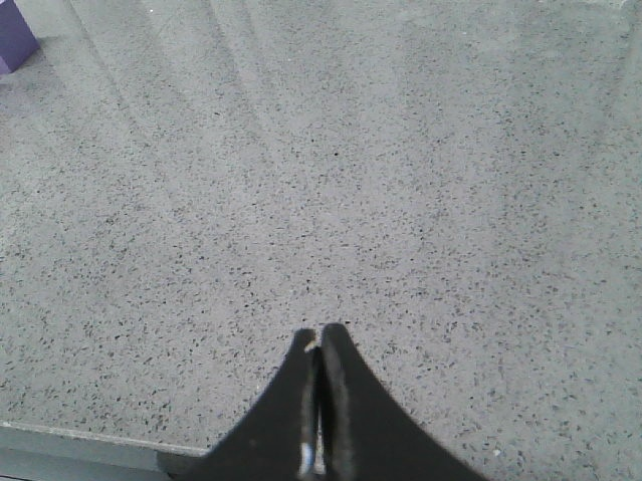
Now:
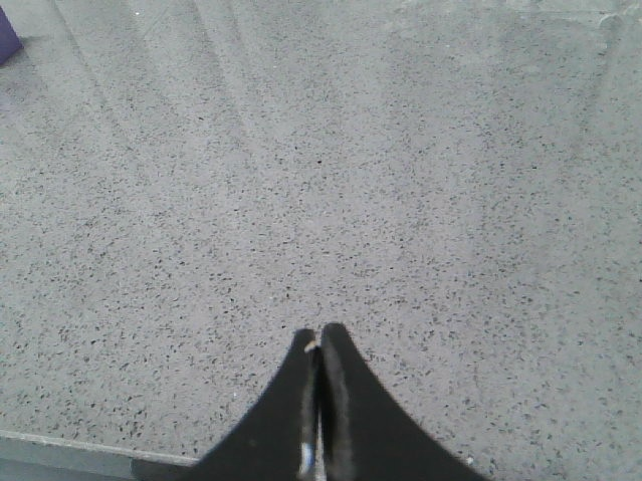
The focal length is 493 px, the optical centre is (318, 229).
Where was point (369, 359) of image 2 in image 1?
[391, 352]
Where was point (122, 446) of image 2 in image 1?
[147, 439]
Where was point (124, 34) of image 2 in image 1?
[138, 32]
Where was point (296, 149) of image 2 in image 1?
[313, 141]
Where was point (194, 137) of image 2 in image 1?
[210, 132]
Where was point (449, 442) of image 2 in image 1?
[475, 434]
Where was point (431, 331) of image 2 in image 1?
[454, 323]
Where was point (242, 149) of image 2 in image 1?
[259, 143]
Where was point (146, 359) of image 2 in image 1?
[169, 354]
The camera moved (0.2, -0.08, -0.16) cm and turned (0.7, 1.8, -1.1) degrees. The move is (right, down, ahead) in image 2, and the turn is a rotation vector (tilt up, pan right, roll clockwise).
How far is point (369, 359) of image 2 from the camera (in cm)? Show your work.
Match in image 1: (391, 352)
Lens distortion: small
Without the rotation = (391, 352) rotated by (-0.7, -1.8, 1.1) degrees = (373, 359)
Shift in x = 373 − 369 = 4 px, too small to triangulate
Depth by eye ≈ 25.4 cm
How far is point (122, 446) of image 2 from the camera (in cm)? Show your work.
Match in image 1: (147, 439)
Lens distortion: small
Without the rotation = (147, 439) rotated by (-0.7, -1.8, 1.1) degrees = (124, 445)
Shift in x = 124 − 122 = 2 px, too small to triangulate
Depth by eye ≈ 23.8 cm
